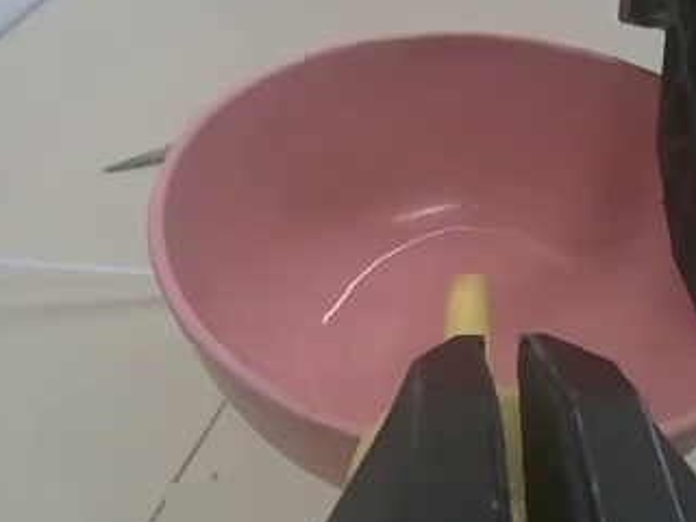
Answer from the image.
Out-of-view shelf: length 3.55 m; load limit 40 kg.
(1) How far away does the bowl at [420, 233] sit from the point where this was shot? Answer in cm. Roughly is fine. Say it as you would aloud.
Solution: Twenty-two centimetres
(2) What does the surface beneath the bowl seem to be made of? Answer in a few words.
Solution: Pale, smooth tiles
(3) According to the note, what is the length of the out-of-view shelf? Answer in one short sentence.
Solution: The shelf is 3.55 m long.
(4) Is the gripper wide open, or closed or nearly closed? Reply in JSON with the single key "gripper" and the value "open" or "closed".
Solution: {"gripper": "closed"}
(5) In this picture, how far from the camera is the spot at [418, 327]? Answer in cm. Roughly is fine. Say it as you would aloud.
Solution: Twenty centimetres
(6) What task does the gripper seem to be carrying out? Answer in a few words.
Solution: Handling a yellow object at a bowl
